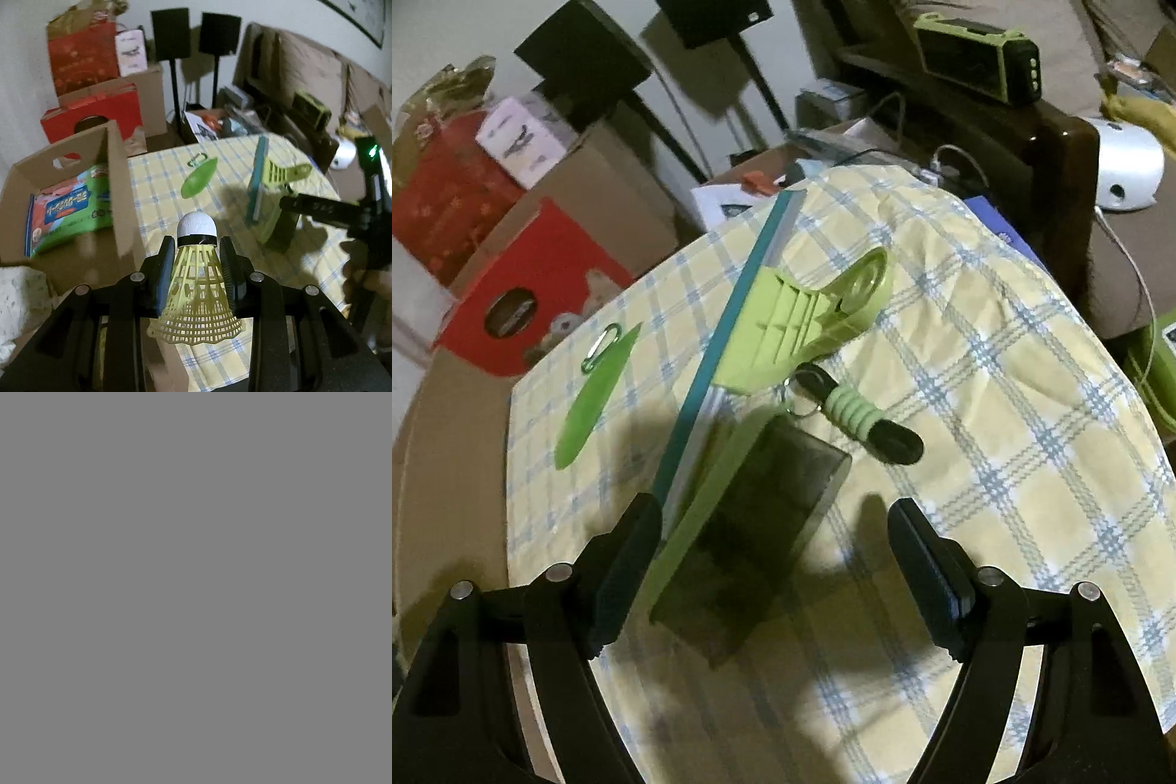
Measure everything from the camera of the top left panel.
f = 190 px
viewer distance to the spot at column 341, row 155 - 58 cm
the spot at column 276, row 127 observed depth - 70 cm
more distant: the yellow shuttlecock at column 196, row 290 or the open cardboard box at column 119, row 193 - The open cardboard box
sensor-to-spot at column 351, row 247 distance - 14 cm
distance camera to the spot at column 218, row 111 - 74 cm
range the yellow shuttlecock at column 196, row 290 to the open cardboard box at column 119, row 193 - 13 cm
